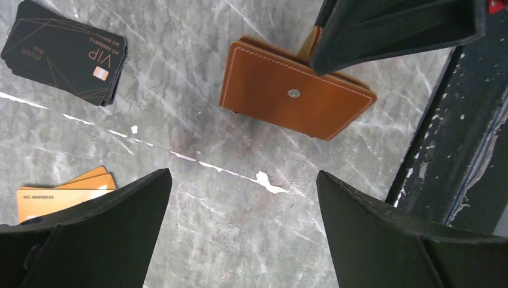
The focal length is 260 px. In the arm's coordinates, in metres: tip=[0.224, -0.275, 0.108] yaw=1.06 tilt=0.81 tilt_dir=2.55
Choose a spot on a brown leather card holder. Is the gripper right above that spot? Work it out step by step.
Brown leather card holder: at (275, 91)
Where the gripper would land: (239, 155)
Error right in the picture ≈ 0.025 m
Error up in the picture ≈ 0.054 m
Picture right, in the arm's axes = (cos(yaw), sin(yaw)) = (cos(1.06), sin(1.06)) = (0.489, 0.872)
Picture up, in the arm's axes = (-sin(yaw), cos(yaw)) = (-0.872, 0.489)
Move = error right × picture right + error up × picture up = 0.025 × (0.489, 0.872) + 0.054 × (-0.872, 0.489) = (-0.035, 0.048) m
Goal = tip + move = (0.224, -0.275) + (-0.035, 0.048) = (0.189, -0.227) m
Length of the move = √((-0.035)² + 0.048²) = 0.059 m
Lined up (within 0.02 m)? 0.059 ≥ 0.02, so no
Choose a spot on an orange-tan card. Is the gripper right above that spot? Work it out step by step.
Orange-tan card: at (39, 201)
Where the gripper would land: (239, 155)
Error right in the picture ≈ -0.180 m
Error up in the picture ≈ -0.041 m
Picture right, in the arm's axes = (cos(yaw), sin(yaw)) = (cos(1.06), sin(1.06)) = (0.489, 0.872)
Picture up, in the arm's axes = (-sin(yaw), cos(yaw)) = (-0.872, 0.489)
Move = error right × picture right + error up × picture up = -0.180 × (0.489, 0.872) + (-0.041) × (-0.872, 0.489) = (-0.052, -0.177) m
Goal = tip + move = (0.224, -0.275) + (-0.052, -0.177) = (0.172, -0.452) m
Length of the move = √((-0.052)² + (-0.177)²) = 0.184 m
Lined up (within 0.02 m)? 0.184 ≥ 0.02, so no
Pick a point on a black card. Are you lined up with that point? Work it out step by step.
Black card: at (62, 53)
Where the gripper would land: (239, 155)
Error right in the picture ≈ -0.150 m
Error up in the picture ≈ 0.087 m
Picture right, in the arm's axes = (cos(yaw), sin(yaw)) = (cos(1.06), sin(1.06)) = (0.489, 0.872)
Picture up, in the arm's axes = (-sin(yaw), cos(yaw)) = (-0.872, 0.489)
Move = error right × picture right + error up × picture up = -0.150 × (0.489, 0.872) + 0.087 × (-0.872, 0.489) = (-0.149, -0.088) m
Goal = tip + move = (0.224, -0.275) + (-0.149, -0.088) = (0.075, -0.363) m
Length of the move = √((-0.149)² + (-0.088)²) = 0.173 m
Lined up (within 0.02 m)? 0.173 ≥ 0.02, so no
